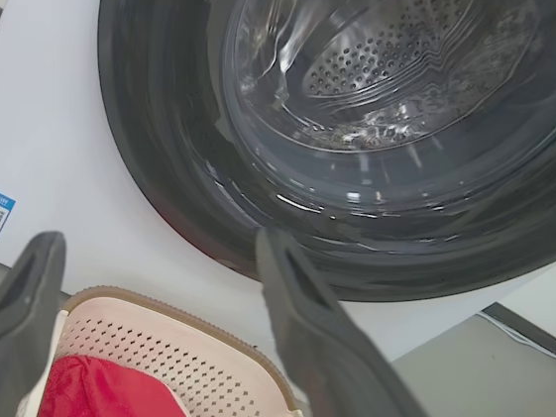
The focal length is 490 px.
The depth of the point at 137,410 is 50.4 cm.
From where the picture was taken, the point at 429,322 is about 63.8 cm away.
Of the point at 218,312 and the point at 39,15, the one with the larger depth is the point at 218,312.
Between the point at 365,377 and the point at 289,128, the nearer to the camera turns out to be the point at 365,377.
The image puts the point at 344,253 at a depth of 51.9 cm.
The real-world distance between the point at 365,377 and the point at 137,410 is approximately 49.6 cm.
